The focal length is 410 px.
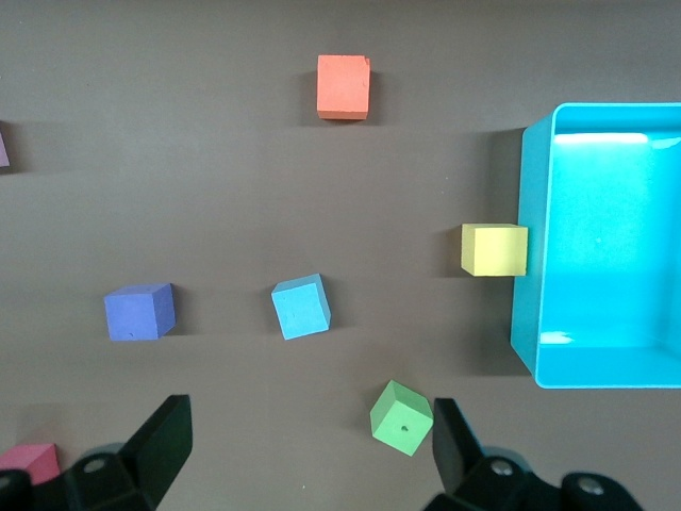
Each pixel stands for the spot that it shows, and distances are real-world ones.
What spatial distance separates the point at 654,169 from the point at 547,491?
58.8 cm

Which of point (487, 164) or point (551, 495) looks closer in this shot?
point (551, 495)

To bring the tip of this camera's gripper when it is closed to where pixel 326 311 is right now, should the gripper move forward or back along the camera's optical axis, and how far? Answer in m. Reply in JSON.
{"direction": "forward", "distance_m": 0.374}

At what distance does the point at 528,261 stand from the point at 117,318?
0.516 m

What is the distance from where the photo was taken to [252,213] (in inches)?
21.74

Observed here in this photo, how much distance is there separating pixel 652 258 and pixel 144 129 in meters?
0.701

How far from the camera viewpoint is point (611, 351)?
1.834 feet

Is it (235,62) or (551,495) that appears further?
(235,62)

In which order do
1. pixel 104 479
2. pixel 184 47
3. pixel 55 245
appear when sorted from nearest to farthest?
pixel 104 479 < pixel 184 47 < pixel 55 245

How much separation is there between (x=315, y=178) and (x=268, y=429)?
369 millimetres

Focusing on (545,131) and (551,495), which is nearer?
(551,495)

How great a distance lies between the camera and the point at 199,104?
20.88 inches

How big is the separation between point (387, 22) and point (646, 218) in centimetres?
42.6

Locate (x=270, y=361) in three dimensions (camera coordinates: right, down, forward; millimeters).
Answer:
(-103, 148, 585)

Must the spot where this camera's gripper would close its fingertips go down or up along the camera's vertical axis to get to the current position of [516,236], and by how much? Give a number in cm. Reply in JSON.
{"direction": "up", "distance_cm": 8.4}

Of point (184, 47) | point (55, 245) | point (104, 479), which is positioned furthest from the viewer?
point (55, 245)

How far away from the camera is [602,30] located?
512 millimetres

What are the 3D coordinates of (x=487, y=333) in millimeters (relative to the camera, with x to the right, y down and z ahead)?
(203, 107, 576)

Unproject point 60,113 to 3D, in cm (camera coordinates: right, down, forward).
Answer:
(-37.0, -18.8, 53.4)

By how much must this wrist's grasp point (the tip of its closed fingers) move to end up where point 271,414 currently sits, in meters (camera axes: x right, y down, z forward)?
(-0.093, 0.170, 0.434)

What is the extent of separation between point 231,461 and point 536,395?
0.459 meters

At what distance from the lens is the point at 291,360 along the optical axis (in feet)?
1.919

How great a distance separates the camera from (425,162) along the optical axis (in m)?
0.540

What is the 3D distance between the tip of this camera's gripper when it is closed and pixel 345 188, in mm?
411

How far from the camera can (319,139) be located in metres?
0.536

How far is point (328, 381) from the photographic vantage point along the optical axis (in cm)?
58.9

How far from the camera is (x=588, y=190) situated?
541mm
